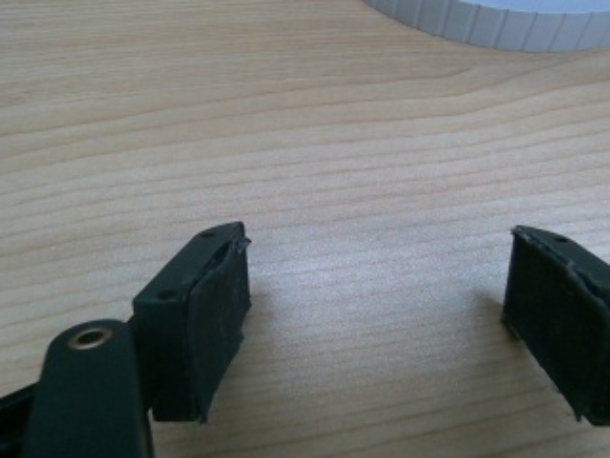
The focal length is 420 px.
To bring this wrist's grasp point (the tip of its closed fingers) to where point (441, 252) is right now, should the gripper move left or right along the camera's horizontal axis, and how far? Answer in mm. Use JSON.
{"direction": "right", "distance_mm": 18}

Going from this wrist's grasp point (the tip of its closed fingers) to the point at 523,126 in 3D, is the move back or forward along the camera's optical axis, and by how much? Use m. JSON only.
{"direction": "forward", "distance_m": 0.019}

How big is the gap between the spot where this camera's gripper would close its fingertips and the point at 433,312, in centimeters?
2.1

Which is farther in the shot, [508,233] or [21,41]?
[21,41]

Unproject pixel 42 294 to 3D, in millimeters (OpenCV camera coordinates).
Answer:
(-68, 17, 113)

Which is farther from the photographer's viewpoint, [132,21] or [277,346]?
[132,21]

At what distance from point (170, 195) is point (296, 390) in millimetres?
67

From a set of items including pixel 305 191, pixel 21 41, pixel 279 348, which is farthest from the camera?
pixel 21 41

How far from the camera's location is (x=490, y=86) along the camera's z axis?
0.141 metres

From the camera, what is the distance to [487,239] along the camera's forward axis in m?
0.112

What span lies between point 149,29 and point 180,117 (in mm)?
51

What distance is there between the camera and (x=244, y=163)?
0.131 metres

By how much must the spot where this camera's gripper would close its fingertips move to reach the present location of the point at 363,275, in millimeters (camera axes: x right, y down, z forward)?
(-4, 5, -3)

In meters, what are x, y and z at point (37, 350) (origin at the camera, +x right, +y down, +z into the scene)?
(-0.065, 0.030, 0.106)

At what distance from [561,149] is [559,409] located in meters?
0.080

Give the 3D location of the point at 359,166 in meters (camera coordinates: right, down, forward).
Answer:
(0.017, -0.019, 0.127)

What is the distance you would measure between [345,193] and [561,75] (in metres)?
0.095

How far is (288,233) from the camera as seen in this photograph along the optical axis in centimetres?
11.7

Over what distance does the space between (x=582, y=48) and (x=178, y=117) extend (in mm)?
151

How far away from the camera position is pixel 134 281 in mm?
113

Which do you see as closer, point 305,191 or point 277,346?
point 277,346

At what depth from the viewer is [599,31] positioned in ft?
0.469

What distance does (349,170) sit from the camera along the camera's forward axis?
12.7 centimetres

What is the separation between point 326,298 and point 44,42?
0.149 m

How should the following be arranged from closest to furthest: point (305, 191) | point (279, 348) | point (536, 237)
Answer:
point (536, 237) < point (279, 348) < point (305, 191)

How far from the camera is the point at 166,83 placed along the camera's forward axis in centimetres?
15.1

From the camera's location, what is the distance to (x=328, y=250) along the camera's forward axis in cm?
11.4
